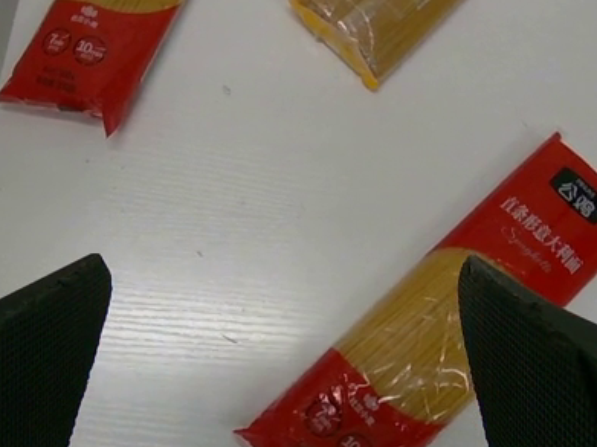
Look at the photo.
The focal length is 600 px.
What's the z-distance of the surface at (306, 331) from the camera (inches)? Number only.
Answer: 15.0
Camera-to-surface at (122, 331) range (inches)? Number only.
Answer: 14.7
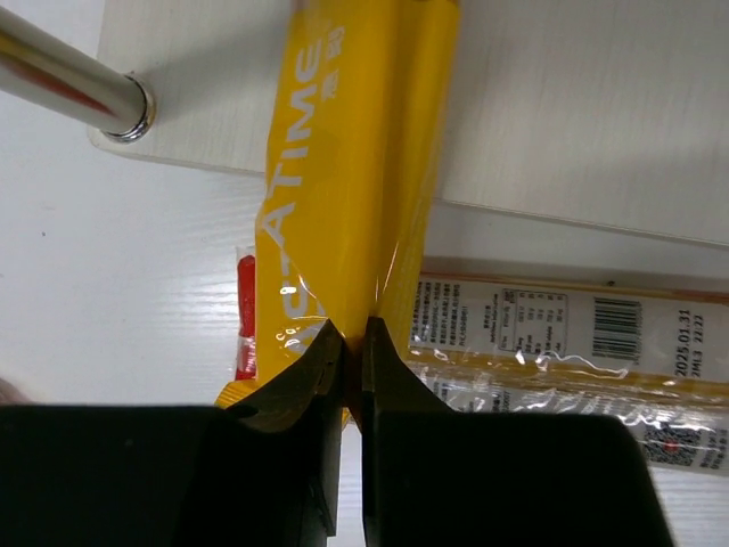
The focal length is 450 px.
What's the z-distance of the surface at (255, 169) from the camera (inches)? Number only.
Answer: 7.4
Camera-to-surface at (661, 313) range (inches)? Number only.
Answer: 7.8
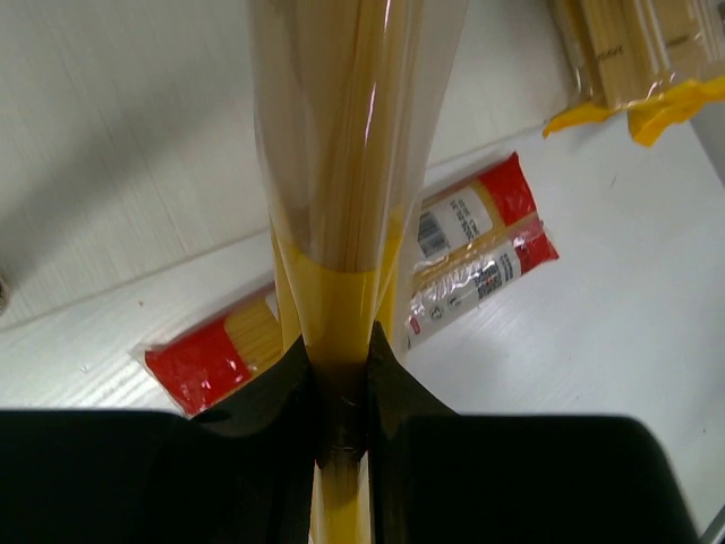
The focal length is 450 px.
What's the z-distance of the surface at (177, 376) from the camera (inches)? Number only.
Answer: 9.9
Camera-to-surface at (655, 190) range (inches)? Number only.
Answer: 15.8
